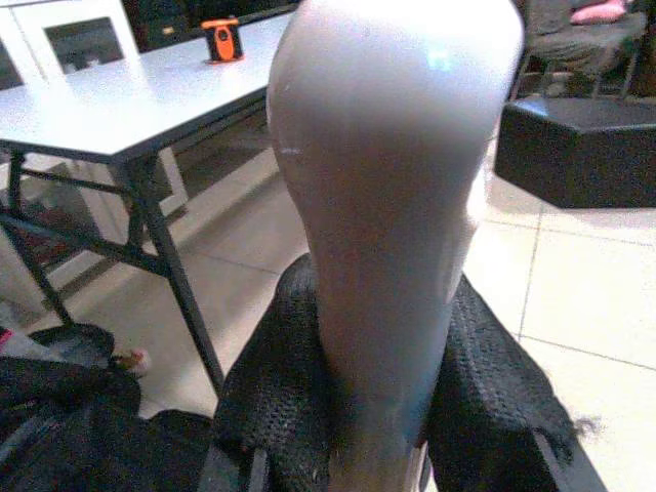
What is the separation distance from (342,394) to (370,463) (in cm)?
1.7

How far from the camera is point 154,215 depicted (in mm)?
585

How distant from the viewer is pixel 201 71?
819 mm

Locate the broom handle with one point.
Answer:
[391,206]

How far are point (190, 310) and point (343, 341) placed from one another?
0.686 metres

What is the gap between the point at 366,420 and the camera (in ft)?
0.213

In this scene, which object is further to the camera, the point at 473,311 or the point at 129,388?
the point at 129,388

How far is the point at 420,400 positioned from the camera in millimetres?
64

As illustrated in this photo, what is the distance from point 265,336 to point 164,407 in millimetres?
1002

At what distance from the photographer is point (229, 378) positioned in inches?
2.87

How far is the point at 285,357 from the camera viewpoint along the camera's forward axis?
61mm

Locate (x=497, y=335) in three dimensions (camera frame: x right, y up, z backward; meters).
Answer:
(0.027, -0.014, -0.067)

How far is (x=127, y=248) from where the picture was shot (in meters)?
0.707

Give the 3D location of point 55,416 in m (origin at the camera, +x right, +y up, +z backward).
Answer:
(-0.464, -0.285, -0.711)

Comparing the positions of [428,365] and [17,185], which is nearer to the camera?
[428,365]

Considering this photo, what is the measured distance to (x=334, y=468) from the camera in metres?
0.077

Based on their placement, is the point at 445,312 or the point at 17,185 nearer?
the point at 445,312

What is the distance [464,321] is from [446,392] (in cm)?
1.1
